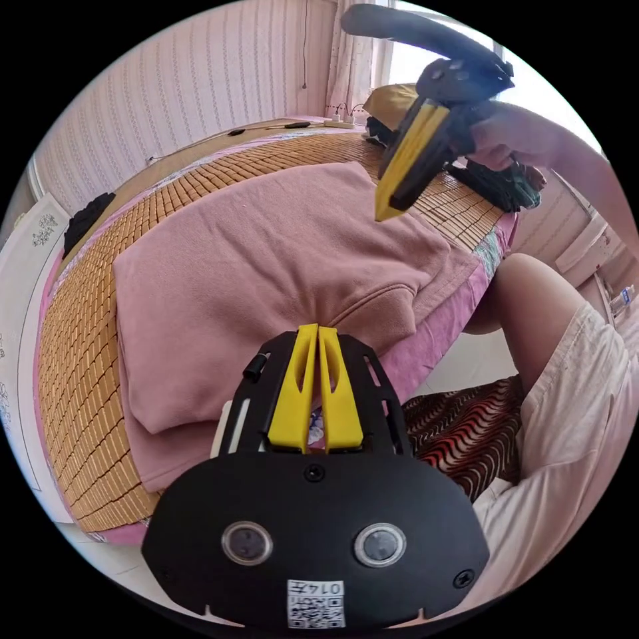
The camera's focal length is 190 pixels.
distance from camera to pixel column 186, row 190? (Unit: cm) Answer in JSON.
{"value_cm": 41}
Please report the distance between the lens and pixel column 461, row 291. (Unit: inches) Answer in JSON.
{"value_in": 10}
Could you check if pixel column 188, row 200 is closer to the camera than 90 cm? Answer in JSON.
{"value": true}
